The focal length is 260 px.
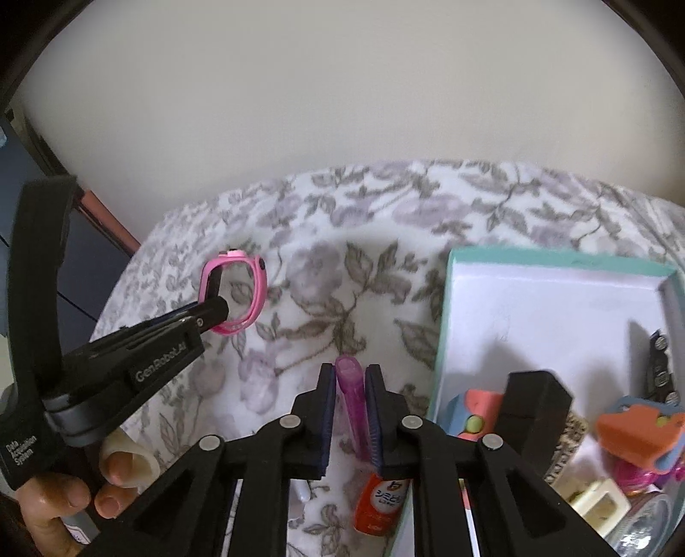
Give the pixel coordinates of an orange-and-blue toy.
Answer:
[637,429]

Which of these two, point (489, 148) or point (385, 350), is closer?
point (385, 350)

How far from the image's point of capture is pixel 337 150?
1.116ft

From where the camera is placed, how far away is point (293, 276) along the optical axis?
0.858 feet

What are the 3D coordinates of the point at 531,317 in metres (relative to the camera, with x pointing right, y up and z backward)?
(0.129, -0.011, -0.152)

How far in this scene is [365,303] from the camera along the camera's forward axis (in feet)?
0.70

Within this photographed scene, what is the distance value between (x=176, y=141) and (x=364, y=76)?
44.9cm

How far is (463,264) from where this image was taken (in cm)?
17.9

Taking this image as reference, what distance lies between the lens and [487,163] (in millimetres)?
246

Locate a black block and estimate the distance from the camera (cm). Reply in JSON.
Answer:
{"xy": [534, 403], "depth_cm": 9.5}

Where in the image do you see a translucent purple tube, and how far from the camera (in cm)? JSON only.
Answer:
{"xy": [353, 399], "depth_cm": 12.1}

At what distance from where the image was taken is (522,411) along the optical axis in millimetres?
100

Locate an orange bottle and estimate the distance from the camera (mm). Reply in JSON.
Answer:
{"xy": [379, 500], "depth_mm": 117}

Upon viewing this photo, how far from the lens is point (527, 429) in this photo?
0.300ft

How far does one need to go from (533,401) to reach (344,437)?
12.2 cm

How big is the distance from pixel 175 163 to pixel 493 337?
2.346 feet

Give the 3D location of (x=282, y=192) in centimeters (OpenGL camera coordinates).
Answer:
(-9.9, 16.5, -36.8)

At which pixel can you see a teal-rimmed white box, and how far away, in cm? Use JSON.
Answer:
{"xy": [557, 309], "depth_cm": 14.5}

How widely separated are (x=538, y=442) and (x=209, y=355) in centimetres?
28.9

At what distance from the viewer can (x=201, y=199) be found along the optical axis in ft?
1.84

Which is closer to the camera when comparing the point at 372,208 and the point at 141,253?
the point at 372,208

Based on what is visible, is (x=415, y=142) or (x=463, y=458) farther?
(x=415, y=142)
